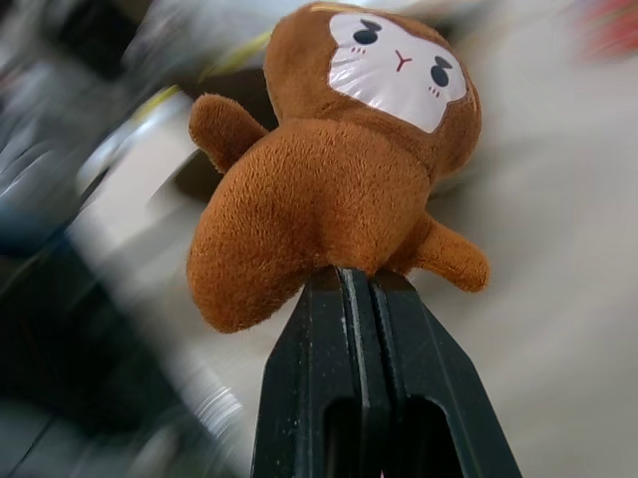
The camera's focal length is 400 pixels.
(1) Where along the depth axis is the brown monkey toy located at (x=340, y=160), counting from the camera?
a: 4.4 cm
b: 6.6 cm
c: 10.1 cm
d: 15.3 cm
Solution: c: 10.1 cm
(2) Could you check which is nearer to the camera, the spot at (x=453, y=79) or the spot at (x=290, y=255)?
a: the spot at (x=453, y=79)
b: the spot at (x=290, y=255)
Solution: b: the spot at (x=290, y=255)
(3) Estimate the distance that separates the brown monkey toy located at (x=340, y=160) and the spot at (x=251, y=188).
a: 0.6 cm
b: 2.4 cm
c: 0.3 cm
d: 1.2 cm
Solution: b: 2.4 cm
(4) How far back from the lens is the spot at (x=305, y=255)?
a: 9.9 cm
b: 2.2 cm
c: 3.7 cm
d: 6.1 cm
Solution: a: 9.9 cm
